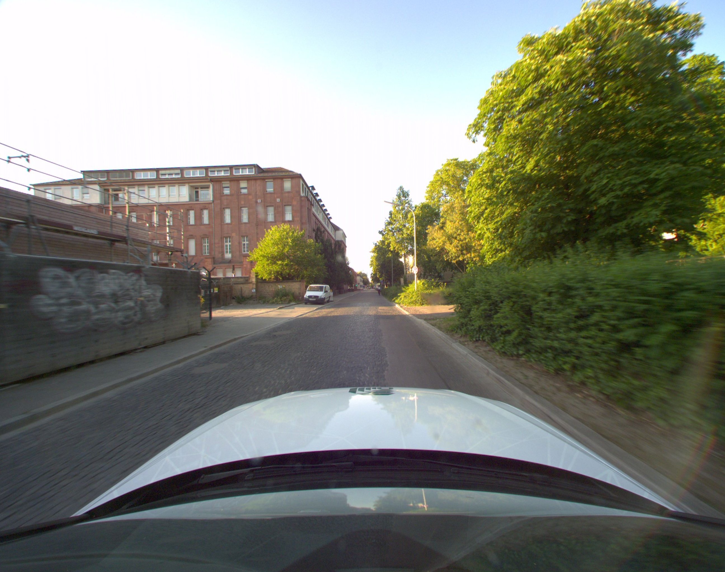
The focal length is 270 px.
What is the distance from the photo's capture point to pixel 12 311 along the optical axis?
4420 millimetres

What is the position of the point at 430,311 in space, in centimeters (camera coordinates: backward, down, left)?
(-1480, 146, -344)

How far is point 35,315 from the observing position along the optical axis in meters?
4.75

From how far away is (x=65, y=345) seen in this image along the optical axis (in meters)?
5.15

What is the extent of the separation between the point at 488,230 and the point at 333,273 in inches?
1336

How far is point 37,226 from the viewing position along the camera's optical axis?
28.0 feet

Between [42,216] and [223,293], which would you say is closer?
[42,216]

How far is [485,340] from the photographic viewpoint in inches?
254

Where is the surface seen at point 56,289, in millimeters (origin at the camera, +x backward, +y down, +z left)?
(-5042, 94, 5790)

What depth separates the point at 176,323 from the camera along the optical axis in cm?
811

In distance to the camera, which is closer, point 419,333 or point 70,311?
point 70,311

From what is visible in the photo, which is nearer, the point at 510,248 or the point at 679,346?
the point at 679,346

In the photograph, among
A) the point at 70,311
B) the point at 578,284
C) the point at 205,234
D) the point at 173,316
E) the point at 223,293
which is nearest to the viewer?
the point at 578,284

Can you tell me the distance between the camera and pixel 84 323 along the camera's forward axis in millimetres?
5503

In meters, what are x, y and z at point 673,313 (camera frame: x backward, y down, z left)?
(-2.77, 0.30, -3.13)

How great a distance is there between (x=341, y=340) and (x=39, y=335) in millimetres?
5708

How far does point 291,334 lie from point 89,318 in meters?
4.69

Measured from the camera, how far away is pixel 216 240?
1558 inches

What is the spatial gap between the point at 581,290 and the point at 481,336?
3.21 meters

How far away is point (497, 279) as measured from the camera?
19.0ft

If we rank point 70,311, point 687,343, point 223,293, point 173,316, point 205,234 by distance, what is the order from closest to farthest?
point 687,343, point 70,311, point 173,316, point 223,293, point 205,234

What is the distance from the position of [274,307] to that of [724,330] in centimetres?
2244

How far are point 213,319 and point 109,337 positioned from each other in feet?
26.9
